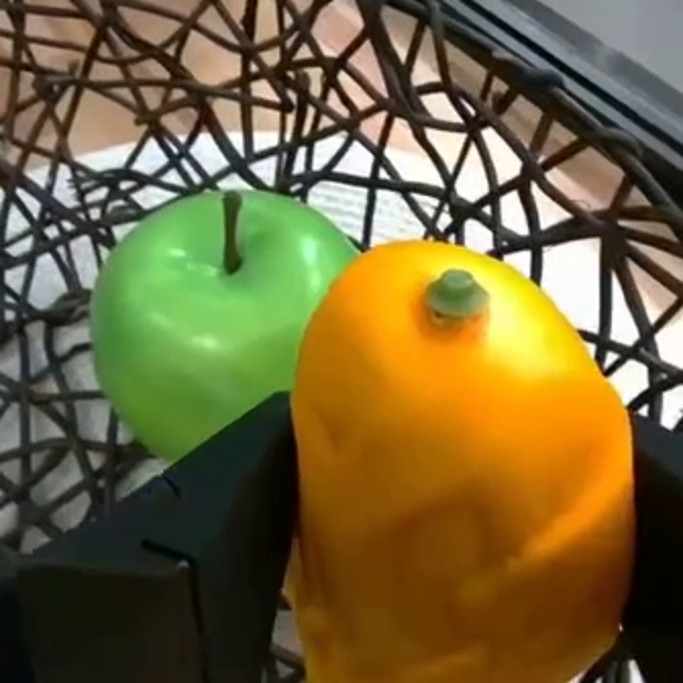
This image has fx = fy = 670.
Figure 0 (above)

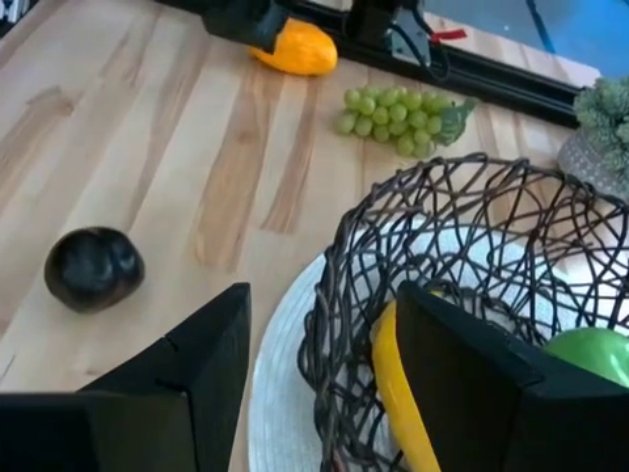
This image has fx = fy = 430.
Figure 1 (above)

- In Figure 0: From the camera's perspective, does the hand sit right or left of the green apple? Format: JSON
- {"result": "right"}
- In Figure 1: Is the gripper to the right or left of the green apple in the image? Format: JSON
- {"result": "left"}
